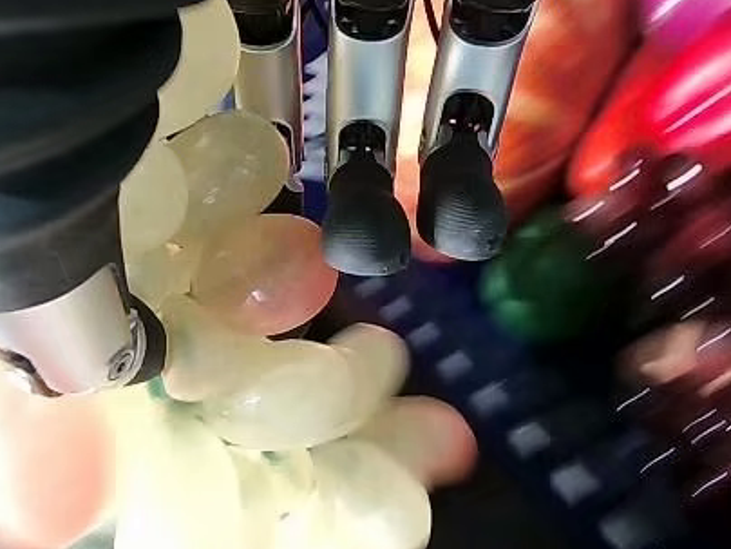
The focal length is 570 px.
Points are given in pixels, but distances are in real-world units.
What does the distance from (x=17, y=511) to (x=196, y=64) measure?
89 mm

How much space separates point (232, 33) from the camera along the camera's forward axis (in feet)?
0.36

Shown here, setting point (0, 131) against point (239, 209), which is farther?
point (239, 209)

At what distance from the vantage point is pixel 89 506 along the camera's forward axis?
0.10 m

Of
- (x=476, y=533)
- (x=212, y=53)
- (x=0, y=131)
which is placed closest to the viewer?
(x=0, y=131)

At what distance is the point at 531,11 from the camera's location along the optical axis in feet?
0.39

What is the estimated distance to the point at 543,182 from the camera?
1.078ft

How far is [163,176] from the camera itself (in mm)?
110

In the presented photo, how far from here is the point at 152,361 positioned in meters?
0.10

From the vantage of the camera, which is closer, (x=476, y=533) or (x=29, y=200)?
(x=29, y=200)

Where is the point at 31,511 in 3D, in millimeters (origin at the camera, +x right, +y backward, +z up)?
(-61, -98, -43)

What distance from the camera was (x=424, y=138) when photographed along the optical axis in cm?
14.4

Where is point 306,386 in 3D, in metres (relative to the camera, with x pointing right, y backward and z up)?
(-0.012, -0.115, -0.023)

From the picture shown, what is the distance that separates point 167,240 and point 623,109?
273 mm

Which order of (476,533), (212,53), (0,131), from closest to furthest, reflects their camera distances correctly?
(0,131), (212,53), (476,533)

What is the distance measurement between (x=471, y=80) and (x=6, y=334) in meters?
0.10

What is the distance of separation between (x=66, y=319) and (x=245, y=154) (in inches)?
2.64

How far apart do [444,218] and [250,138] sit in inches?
1.84

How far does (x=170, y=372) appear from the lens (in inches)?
4.22

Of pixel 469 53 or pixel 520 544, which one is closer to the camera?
pixel 469 53

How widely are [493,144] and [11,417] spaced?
11.7 centimetres

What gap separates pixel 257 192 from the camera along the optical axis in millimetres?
130

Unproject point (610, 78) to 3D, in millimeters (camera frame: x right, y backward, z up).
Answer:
(126, -315, 101)
